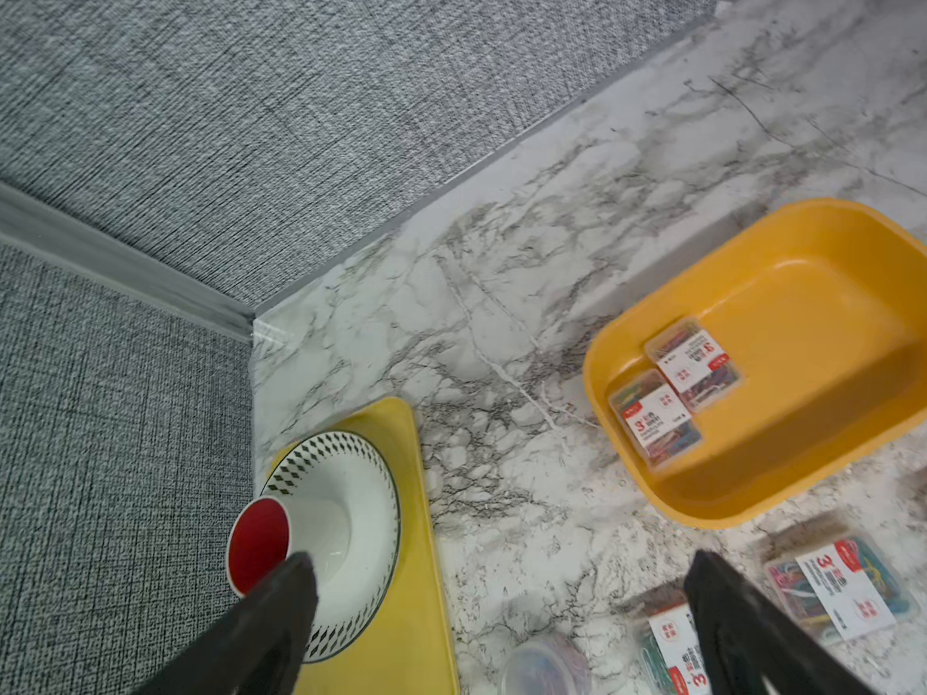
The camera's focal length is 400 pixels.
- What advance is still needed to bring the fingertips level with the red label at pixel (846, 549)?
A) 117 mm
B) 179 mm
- A
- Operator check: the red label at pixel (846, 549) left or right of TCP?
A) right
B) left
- A
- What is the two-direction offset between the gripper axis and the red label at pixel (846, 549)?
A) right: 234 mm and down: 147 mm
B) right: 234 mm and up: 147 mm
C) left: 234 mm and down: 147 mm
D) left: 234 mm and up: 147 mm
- A
